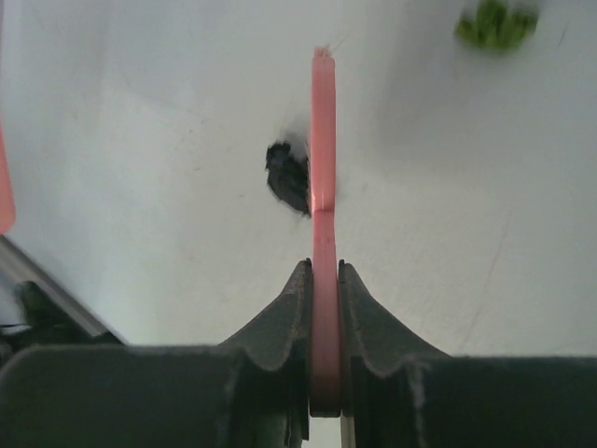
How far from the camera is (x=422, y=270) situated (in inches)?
12.10

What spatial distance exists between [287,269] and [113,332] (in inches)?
11.40

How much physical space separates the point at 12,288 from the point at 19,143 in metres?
0.215

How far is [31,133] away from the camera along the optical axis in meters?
0.551

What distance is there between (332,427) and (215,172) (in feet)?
0.871

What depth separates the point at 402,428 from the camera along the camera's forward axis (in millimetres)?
30

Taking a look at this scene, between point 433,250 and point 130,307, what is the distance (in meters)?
0.374

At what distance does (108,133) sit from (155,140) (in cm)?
7.5

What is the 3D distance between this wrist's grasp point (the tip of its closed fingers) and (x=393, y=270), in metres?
0.184

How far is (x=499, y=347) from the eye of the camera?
28.6 centimetres

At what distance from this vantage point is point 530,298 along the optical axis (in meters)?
0.270

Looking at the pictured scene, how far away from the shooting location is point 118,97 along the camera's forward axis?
45.4 cm

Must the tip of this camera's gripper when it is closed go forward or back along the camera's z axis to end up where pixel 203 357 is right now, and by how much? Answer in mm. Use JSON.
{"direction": "back", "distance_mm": 115}

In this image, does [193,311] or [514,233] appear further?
[193,311]

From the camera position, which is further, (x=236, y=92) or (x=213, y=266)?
(x=213, y=266)

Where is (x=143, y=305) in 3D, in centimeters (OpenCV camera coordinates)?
(-18.1, 9.6, 48.8)

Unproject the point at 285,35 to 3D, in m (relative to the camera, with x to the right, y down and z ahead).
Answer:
(-0.010, -0.158, 0.338)

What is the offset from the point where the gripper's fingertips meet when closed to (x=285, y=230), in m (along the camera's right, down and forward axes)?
(-0.021, -0.011, 0.219)

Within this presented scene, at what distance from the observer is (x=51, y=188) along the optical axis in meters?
0.547

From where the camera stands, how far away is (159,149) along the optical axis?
1.424 feet

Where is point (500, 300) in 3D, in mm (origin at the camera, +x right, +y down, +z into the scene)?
(147, 55, 280)

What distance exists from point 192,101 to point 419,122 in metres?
0.225

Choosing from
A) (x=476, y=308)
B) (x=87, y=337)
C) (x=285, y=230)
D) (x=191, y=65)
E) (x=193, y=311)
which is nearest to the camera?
(x=476, y=308)

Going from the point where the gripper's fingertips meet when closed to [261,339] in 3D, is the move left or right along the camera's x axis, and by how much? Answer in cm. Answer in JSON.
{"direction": "left", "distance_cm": 1.8}

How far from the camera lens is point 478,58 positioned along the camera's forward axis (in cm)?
26.4

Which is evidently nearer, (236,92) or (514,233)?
(514,233)

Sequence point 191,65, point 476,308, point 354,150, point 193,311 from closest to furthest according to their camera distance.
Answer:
point 476,308
point 354,150
point 191,65
point 193,311
